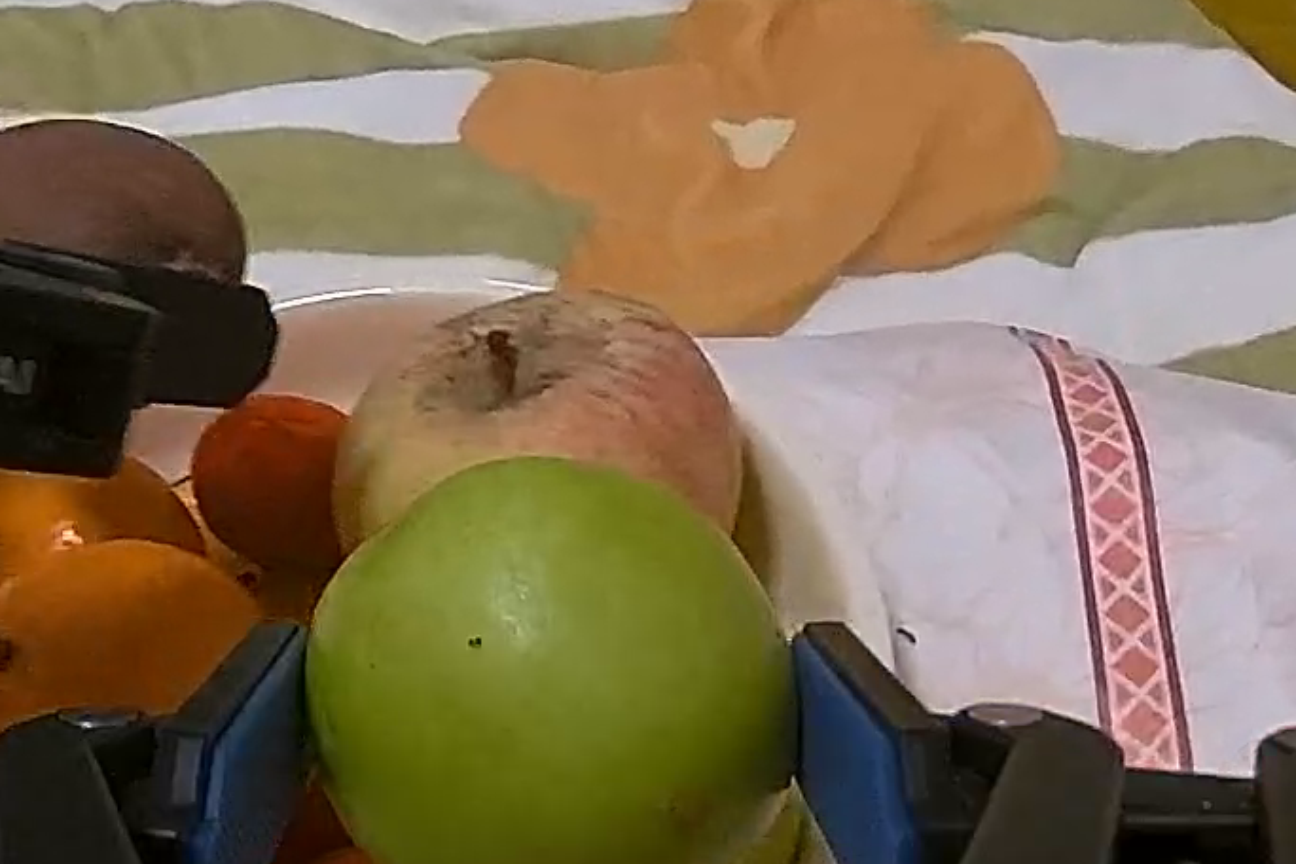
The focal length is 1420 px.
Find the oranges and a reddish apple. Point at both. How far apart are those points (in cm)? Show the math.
Oranges: at (86, 648), depth ≈ 19.3 cm
Reddish apple: at (540, 383), depth ≈ 23.2 cm
Offset in the image plane ≈ 7.6 cm
Depth offset = 23.2 − 19.3 = 3.9 cm
Total distance = √(offset in the image plane² + depth offset²) = √(7.6² + 3.9²) = 8.5 cm
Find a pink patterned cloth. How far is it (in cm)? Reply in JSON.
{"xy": [1242, 592], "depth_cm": 25.1}
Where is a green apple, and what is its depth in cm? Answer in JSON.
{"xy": [550, 696], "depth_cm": 11.3}
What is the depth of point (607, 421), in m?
0.226
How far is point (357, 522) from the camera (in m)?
0.238
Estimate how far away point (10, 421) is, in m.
0.126
